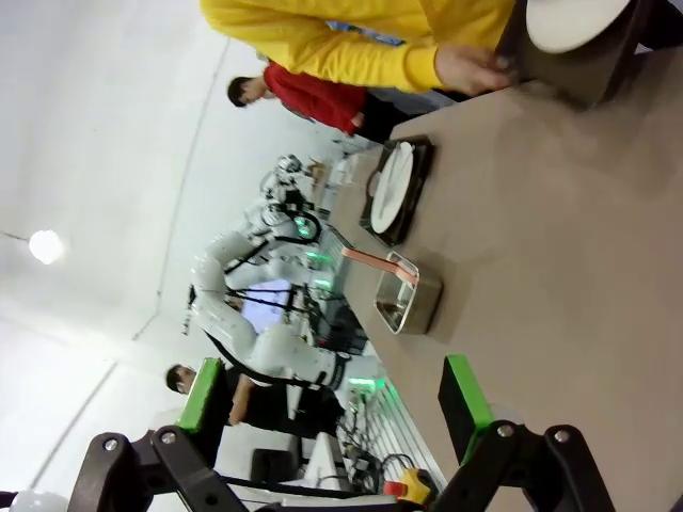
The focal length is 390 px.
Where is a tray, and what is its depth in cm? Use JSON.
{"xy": [395, 235], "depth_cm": 93.7}
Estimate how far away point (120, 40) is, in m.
3.414
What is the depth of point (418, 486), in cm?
71.8
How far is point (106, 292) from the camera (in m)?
4.252
